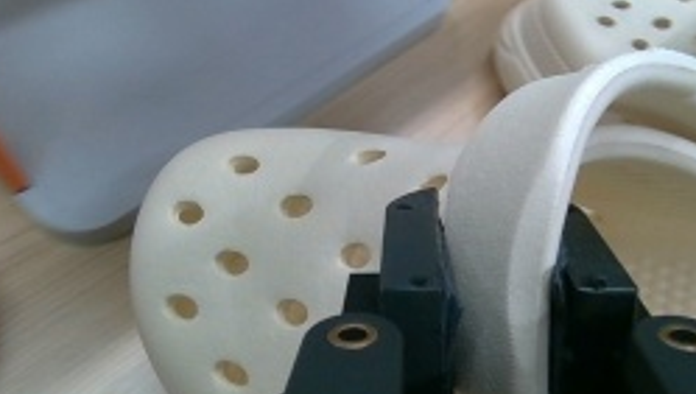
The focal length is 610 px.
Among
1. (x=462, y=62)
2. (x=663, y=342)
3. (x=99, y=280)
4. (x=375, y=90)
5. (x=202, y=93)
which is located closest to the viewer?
(x=663, y=342)

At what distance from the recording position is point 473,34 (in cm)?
34.8

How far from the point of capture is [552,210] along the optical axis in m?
0.086

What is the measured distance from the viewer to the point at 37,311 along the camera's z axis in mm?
231

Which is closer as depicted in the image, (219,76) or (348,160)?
(348,160)

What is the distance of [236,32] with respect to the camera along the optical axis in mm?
306

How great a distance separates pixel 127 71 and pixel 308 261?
161 mm

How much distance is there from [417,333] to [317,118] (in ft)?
0.747

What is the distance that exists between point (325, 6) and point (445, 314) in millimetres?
270

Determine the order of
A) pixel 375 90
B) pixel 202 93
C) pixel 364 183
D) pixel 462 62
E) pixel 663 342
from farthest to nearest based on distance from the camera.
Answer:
1. pixel 462 62
2. pixel 375 90
3. pixel 202 93
4. pixel 364 183
5. pixel 663 342

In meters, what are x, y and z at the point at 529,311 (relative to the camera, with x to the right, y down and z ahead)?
(0.026, 0.016, 0.082)

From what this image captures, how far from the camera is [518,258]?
0.277ft

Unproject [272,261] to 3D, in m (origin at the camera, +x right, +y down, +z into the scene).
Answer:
(-0.020, 0.018, 0.171)

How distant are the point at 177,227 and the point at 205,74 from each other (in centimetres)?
13.0

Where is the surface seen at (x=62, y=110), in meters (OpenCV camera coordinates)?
(-0.116, -0.035, 0.267)

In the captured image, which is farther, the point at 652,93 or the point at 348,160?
the point at 348,160

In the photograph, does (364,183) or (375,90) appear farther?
(375,90)

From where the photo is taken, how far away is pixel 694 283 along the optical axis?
0.158 m

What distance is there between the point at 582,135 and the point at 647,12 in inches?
9.08

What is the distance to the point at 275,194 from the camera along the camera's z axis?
175 mm

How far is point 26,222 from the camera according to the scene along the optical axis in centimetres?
24.8

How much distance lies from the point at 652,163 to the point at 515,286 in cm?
6.5

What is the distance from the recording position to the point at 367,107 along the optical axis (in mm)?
307
